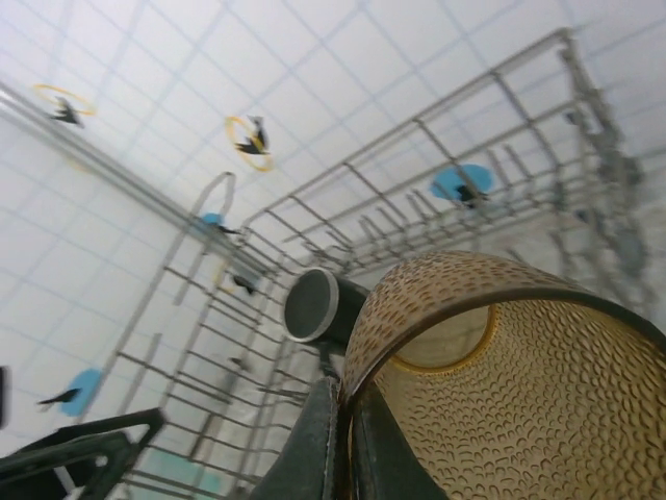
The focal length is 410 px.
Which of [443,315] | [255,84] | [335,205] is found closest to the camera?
[443,315]

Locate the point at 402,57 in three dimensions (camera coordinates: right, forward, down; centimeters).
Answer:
(6.7, 41.9, -19.9)

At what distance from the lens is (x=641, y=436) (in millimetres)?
98

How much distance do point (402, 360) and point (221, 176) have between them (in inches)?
24.83

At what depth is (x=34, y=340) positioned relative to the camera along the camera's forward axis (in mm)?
687

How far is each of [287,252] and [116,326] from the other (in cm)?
36.0

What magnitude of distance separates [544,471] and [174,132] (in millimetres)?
677

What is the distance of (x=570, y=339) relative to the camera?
121 millimetres

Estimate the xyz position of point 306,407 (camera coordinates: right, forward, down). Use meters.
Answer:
(-0.006, 0.076, 0.029)

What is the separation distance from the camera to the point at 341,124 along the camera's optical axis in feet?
1.72

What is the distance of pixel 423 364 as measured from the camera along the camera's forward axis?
0.493ft

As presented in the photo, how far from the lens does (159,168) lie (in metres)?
0.76

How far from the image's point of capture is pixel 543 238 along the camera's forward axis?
0.43m

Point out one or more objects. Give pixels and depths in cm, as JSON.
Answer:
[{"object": "tumbler", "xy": [520, 385], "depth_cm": 13.3}]

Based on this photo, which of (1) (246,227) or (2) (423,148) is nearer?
(2) (423,148)

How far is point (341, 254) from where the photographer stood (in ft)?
2.24

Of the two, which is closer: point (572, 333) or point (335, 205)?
point (572, 333)

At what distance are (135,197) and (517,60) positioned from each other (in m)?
0.73
